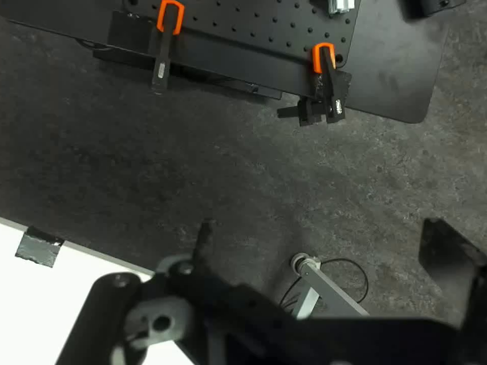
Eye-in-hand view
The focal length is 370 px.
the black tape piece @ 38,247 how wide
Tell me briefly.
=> A grasp on the black tape piece @ 38,247 requires a jaw opening of about 0.049 m.
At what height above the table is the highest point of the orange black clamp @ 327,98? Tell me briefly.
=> The top of the orange black clamp @ 327,98 is 0.055 m above the table.
